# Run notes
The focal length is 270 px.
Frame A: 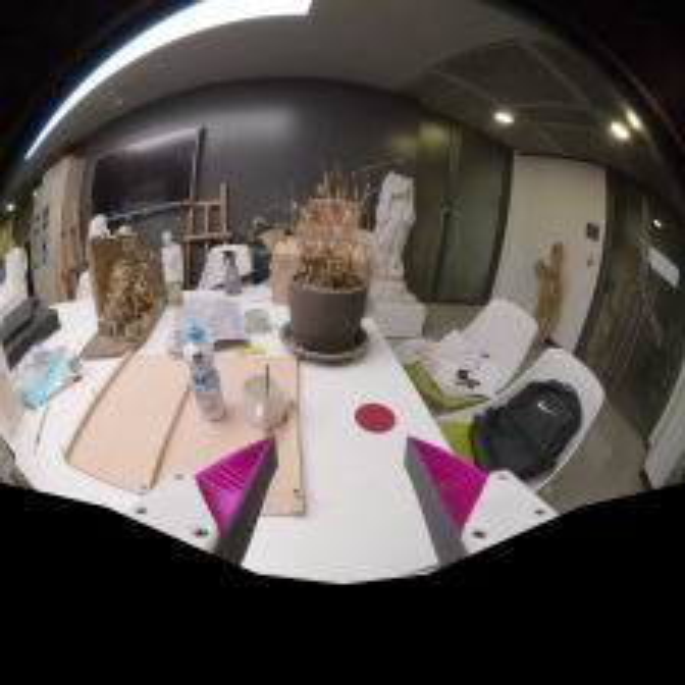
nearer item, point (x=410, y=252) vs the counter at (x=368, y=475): The counter at (x=368, y=475).
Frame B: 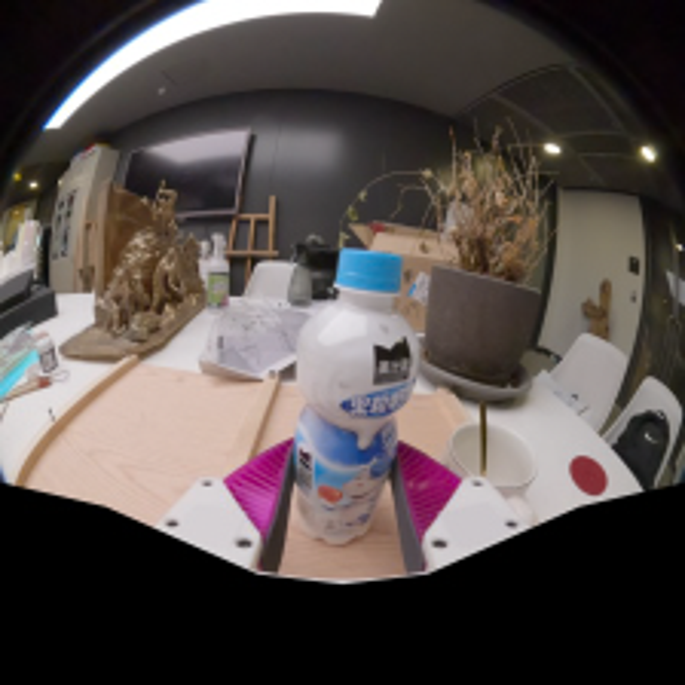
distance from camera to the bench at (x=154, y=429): 0.8 feet.
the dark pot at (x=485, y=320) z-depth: 1.2 feet.
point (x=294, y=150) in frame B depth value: 6.5 feet.
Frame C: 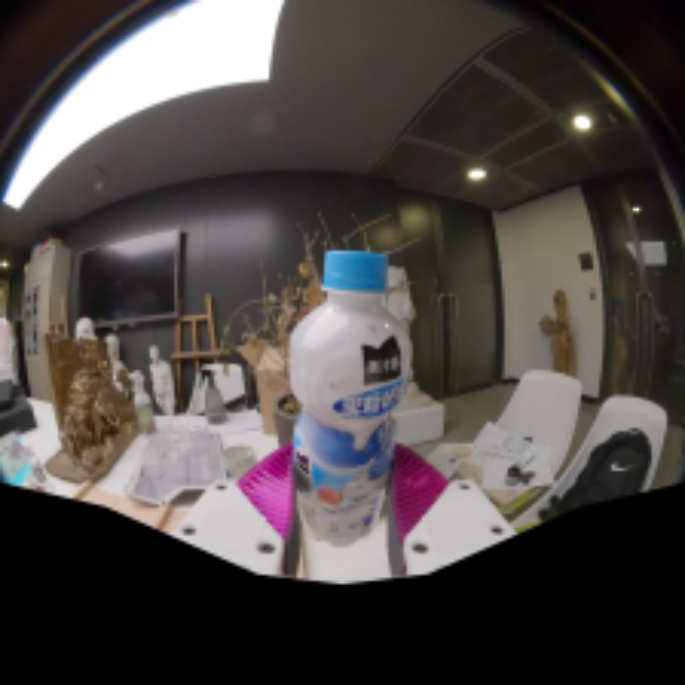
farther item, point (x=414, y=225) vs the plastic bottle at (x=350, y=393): Point (x=414, y=225).
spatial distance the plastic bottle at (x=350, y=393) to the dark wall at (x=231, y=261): 8.6 feet.
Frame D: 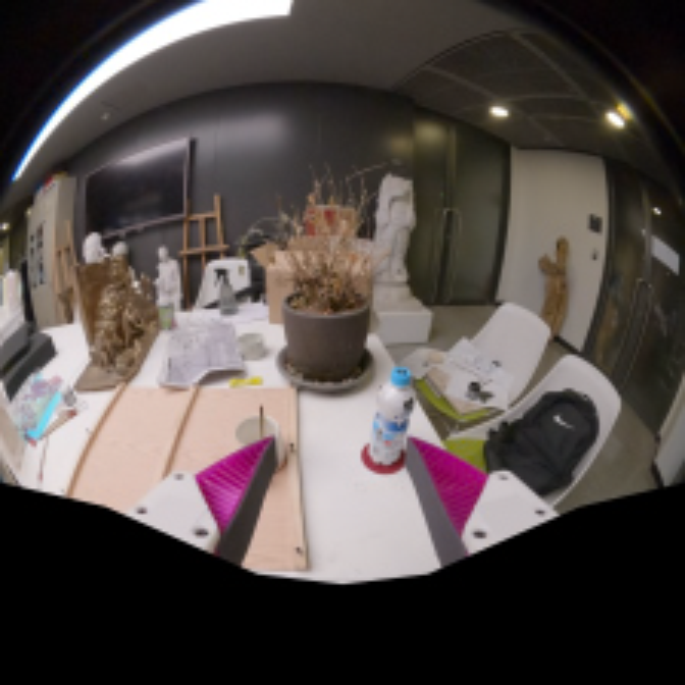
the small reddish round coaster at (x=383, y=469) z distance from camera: 1.5 feet.
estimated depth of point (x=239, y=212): 7.3 feet.
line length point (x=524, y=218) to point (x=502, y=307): 9.5 feet.
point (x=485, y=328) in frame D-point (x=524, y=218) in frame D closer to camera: Point (x=485, y=328) in frame D.
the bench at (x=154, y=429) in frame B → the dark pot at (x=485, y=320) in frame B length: 1.6 feet.
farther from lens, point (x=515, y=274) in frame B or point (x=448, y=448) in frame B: Point (x=515, y=274) in frame B.
